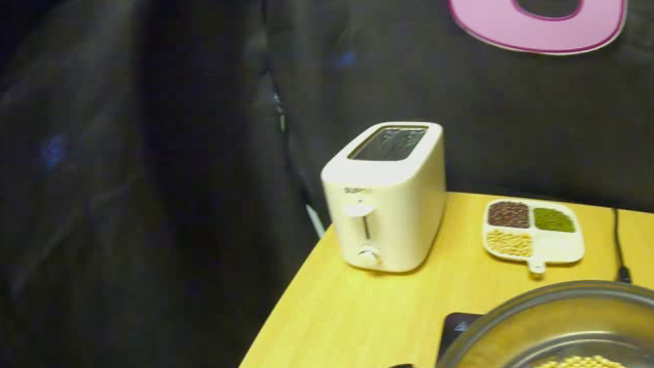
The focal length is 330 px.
Of the spot at (484, 302) and the spot at (605, 223), the one farther from the camera is the spot at (605, 223).
Of the spot at (560, 233) and the spot at (184, 351), the one farther from the camera is the spot at (184, 351).
Of the spot at (342, 193) and the spot at (484, 163), the one farther from the camera is the spot at (484, 163).
Measured from the camera, the spot at (558, 176) is forty-six centimetres away.
